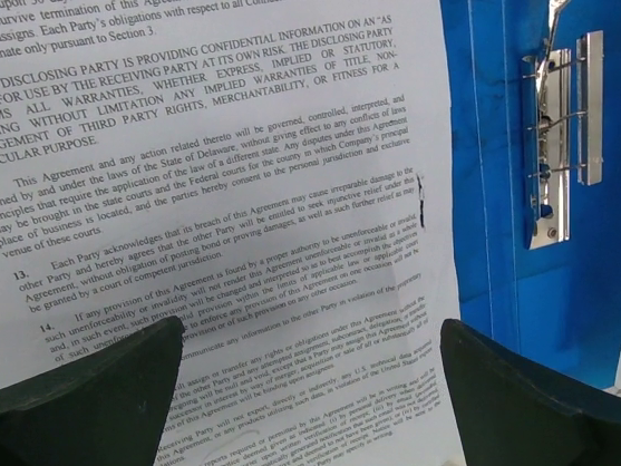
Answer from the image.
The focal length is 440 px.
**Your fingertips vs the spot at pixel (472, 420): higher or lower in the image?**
higher

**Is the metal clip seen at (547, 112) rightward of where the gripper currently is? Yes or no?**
yes

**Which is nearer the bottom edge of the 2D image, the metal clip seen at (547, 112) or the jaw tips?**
the jaw tips

